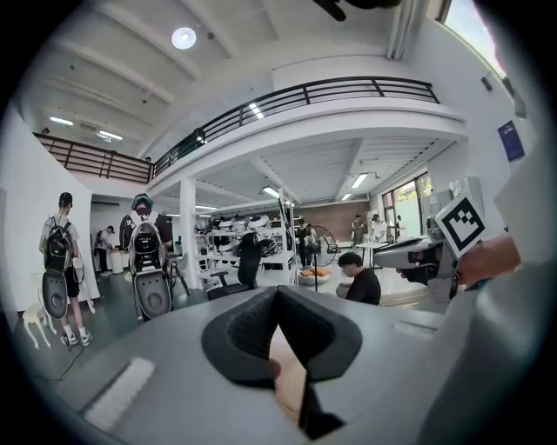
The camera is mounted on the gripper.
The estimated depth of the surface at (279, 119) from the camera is 1.56 m.
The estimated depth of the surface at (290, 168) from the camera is 3.07 m.
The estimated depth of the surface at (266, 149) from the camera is 1.82 m.
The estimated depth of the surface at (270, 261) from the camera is 1.82 m.
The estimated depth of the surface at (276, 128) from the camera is 1.66 m.
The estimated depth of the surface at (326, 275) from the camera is 3.01 m.
